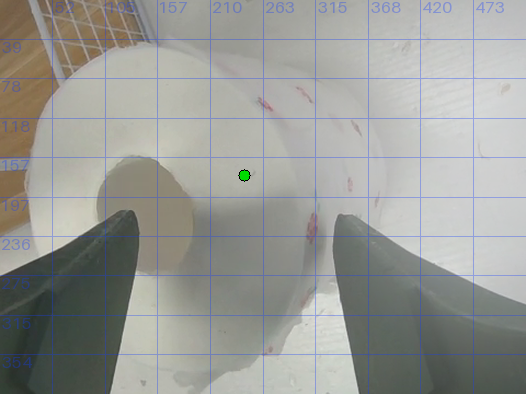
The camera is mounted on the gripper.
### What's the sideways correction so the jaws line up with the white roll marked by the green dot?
3 mm right

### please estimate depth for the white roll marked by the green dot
136 mm

